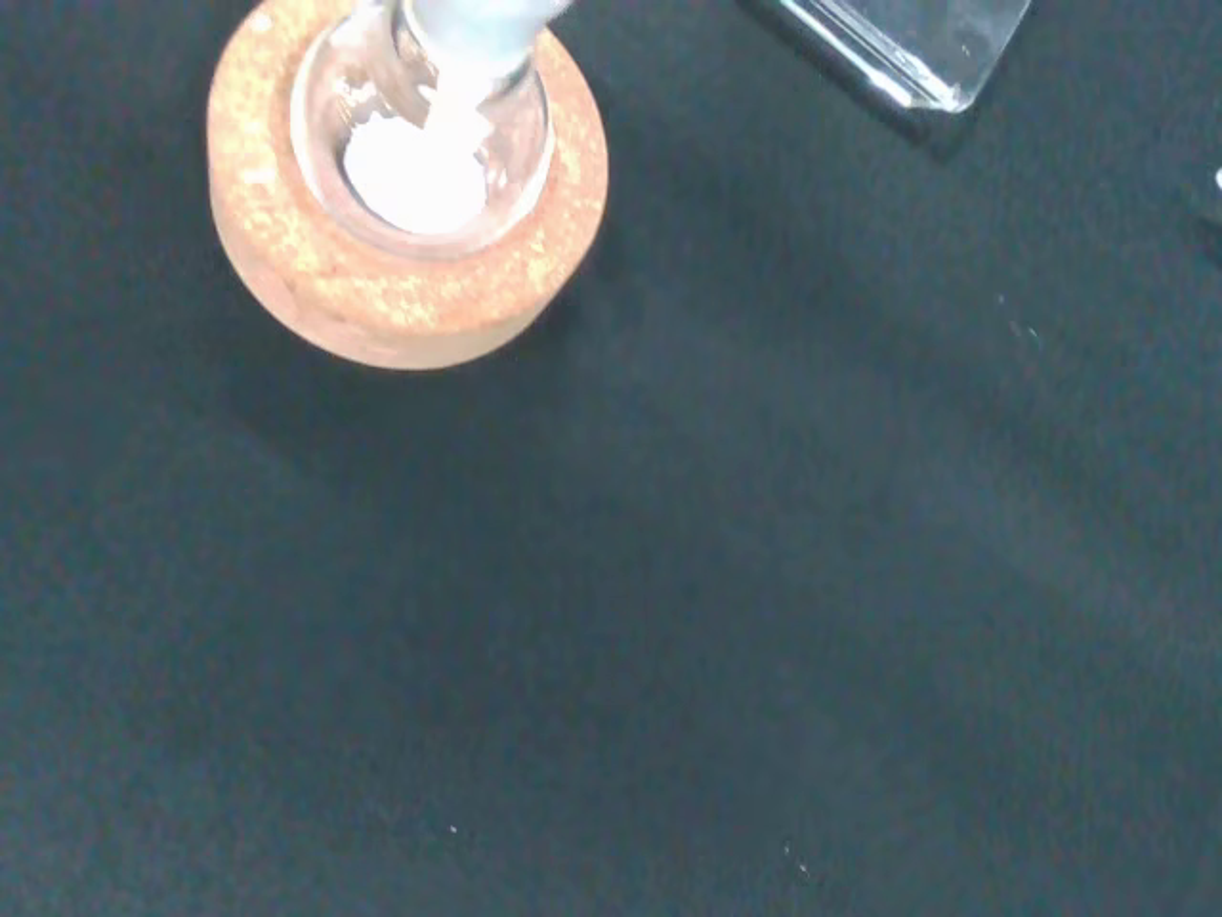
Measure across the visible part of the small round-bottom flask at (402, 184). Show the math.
True span: about 7.8 cm
Edges: (210, 184), (606, 184)
Span in pixels = 606 - 210 = 396 px
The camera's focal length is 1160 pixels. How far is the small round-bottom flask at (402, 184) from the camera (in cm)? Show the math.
Distance = focal length * true span / span in pixels = 1160 * 7.8 / 396 = 22.8 cm
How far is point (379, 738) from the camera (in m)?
0.236
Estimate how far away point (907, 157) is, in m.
0.305
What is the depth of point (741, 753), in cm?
26.1
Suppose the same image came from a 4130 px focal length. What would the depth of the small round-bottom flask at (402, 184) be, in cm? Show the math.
Distance = focal length * true span / span in pixels = 4130 * 7.8 / 396 = 81.3 cm
